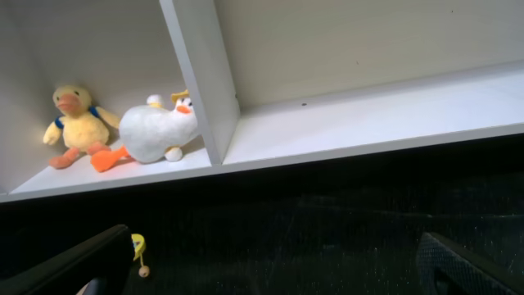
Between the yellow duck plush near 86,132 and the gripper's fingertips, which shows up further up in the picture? In the picture, the yellow duck plush near 86,132 appears further up.
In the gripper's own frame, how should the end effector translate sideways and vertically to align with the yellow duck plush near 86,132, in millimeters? It's 288 millimeters left and 102 millimeters down.
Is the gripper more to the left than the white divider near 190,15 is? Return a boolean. false
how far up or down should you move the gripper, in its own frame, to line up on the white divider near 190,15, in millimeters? For the arm to point straight at the white divider near 190,15, its up/down shift in the gripper frame is 68 millimeters up.
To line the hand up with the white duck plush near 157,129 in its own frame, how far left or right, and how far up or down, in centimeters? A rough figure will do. It's 14 centimeters left and 6 centimeters down in the gripper's frame.
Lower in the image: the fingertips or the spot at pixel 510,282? The spot at pixel 510,282 is lower in the image.
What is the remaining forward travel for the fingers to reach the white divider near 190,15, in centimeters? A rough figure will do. That'd be 26 centimeters.
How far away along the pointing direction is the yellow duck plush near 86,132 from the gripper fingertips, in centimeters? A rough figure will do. 32 centimeters.
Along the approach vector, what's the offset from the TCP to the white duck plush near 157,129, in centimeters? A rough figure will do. The white duck plush near 157,129 is 24 centimeters ahead.
